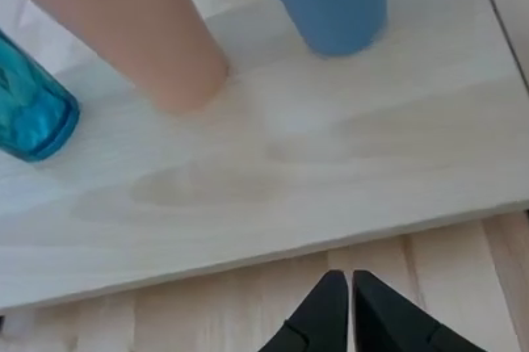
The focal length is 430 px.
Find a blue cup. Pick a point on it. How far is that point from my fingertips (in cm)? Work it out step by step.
Where the fingertips would meet: at (350, 292), depth: about 11.0 cm
Blue cup: at (335, 5), depth: about 22.0 cm
Forward = object depth - fingertip depth = 22.0 - 11.0 = 11.0 cm
Right of the fingertips: about 0.3 cm
Down from the fingertips: about -13.0 cm
Straight-line distance = sqrt(forward^2 + right^2 + down^2) = sqrt(11.0^2 + 0.3^2 + (-13.0)^2) = 17.0 cm
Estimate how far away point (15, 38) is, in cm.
47.8
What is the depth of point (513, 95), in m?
0.228
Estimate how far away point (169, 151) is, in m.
0.285
